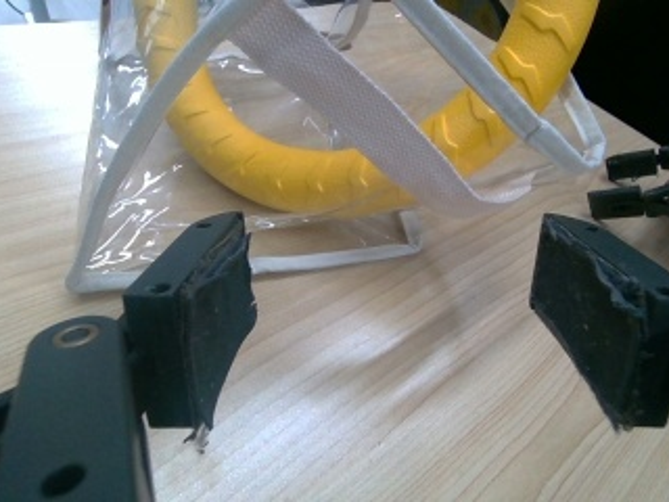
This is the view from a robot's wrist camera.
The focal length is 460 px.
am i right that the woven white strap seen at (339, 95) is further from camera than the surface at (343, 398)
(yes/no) No.
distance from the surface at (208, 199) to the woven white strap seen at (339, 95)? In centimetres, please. 15.6 centimetres.
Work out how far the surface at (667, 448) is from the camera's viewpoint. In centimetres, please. 24.1 centimetres.
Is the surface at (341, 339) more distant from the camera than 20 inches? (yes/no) No.
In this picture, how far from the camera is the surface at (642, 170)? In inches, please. 15.6 inches.
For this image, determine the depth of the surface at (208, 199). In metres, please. 0.300 metres.
